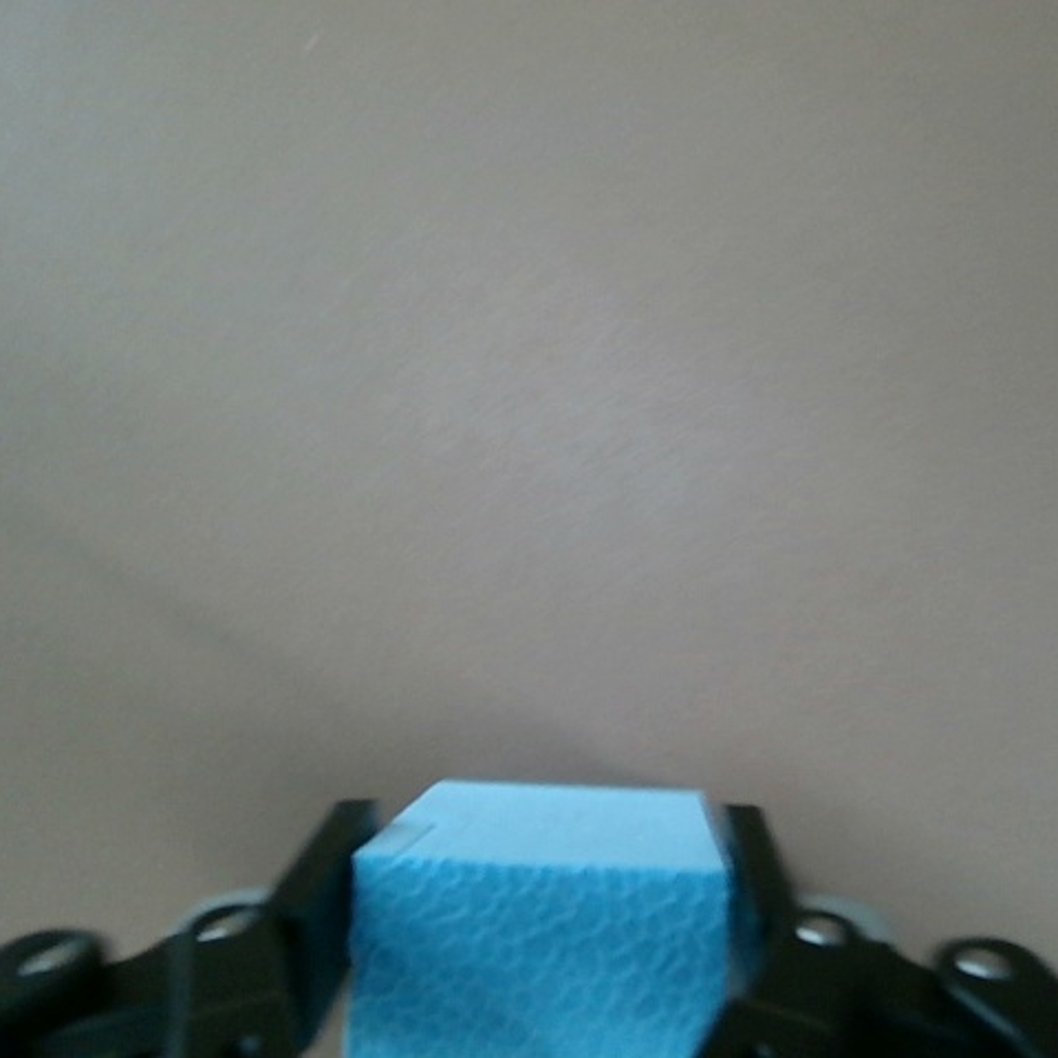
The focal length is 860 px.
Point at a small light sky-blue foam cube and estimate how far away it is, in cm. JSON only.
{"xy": [534, 920], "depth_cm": 13.1}
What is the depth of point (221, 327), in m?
0.20
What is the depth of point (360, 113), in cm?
21.0
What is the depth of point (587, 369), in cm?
20.1
